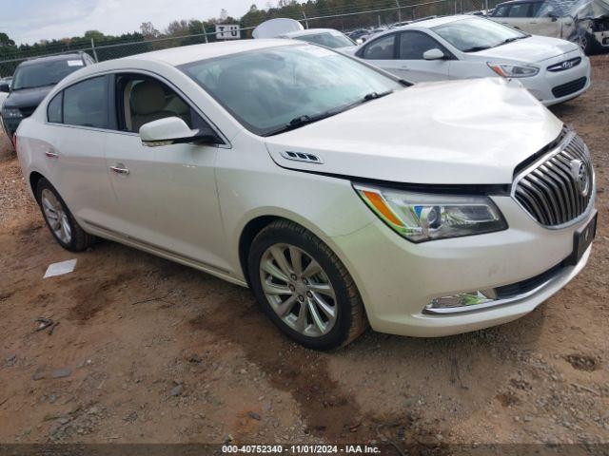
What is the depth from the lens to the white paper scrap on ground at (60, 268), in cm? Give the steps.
Edges: (45, 272), (76, 265)
Actual span across the line of sight ~ 28.4 cm
Apparent span = sqrt((76 - 45)**2 + (272 - 265)**2) = 32 px
Focal length ~ 530 px
Distance = focal length * actual span / apparent span = 530 * 28.4 / 32 = 470.4 cm
